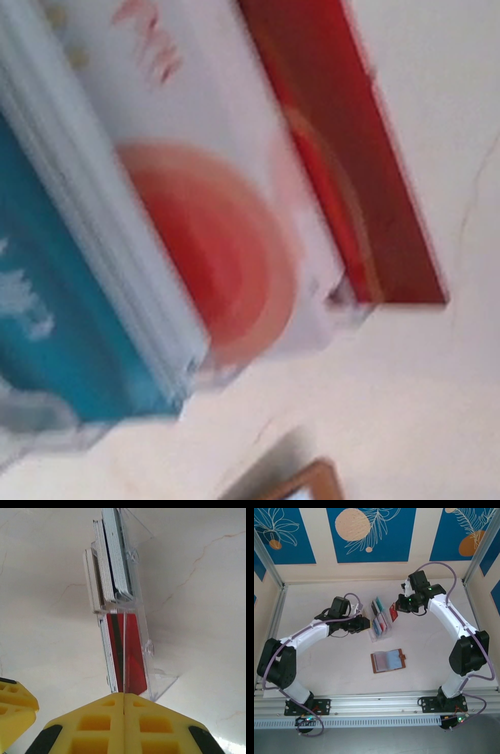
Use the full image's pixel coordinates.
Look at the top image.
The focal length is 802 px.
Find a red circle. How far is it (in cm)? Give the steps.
Position in the image: (186, 190)
Endpoints: (179, 145), (270, 344)
Apparent size = √((270 − 179)² + (344 − 145)²) = 219 px
Physical size ≈ 4.6 cm
Distance = focal length × physical size / apparent size = 802 × 4.6 / 219 = 16.8 cm
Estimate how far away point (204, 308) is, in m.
0.172
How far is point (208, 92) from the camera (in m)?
0.146
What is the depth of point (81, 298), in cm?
15.7
